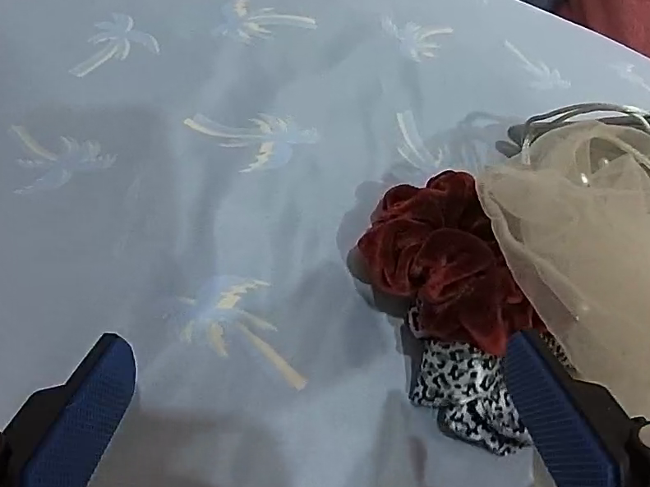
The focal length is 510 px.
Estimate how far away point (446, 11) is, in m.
0.32
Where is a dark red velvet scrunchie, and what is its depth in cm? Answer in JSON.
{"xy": [430, 249], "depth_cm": 16.8}
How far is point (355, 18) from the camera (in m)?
0.29
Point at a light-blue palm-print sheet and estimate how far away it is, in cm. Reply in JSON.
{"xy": [146, 130], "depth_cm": 21.1}
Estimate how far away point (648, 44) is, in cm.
49.2
